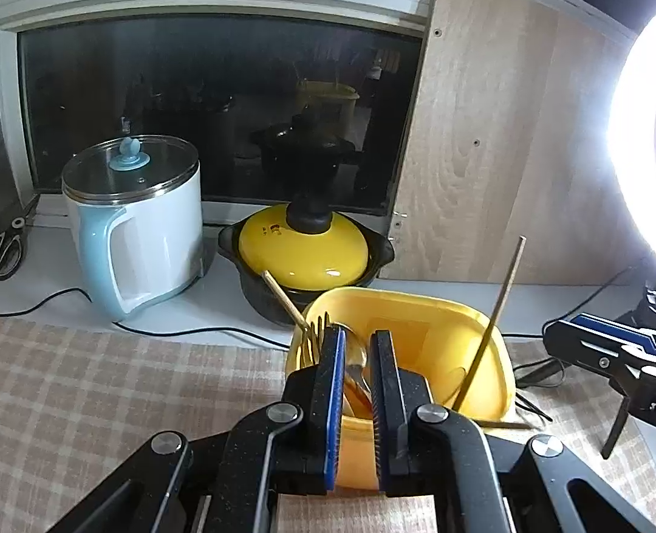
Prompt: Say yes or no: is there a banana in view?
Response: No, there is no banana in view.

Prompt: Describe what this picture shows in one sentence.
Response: A black two-fingered gripper reaches toward a yellow container holding utensils, with a white and blue electric pot and a dark pot with a yellow lid behind it on a white surface partly covered by a checked cloth.

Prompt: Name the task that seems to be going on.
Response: Handling utensils in a container

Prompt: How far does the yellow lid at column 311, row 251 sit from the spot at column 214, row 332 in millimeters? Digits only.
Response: 141

